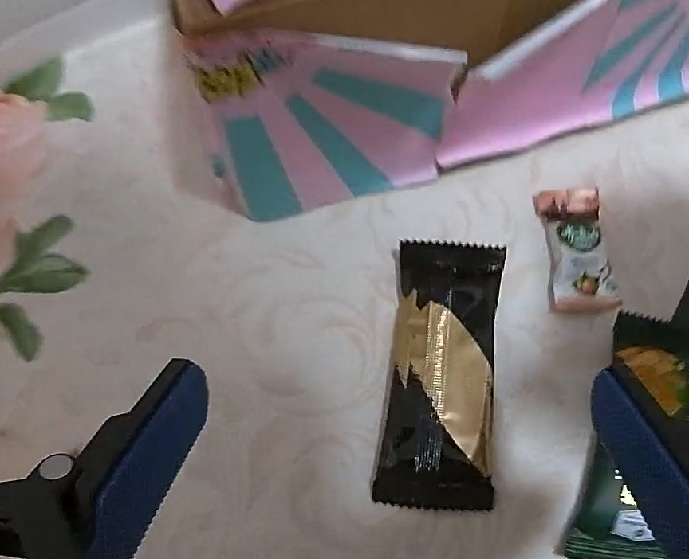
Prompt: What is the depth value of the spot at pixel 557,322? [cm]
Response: 18.0

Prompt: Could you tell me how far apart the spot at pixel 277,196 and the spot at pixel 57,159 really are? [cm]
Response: 15.1

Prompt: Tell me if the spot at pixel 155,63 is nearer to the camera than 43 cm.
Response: Yes

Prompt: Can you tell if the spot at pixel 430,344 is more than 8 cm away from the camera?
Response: Yes

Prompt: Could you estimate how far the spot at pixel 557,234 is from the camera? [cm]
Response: 19.3

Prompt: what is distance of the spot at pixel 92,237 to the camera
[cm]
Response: 21.8

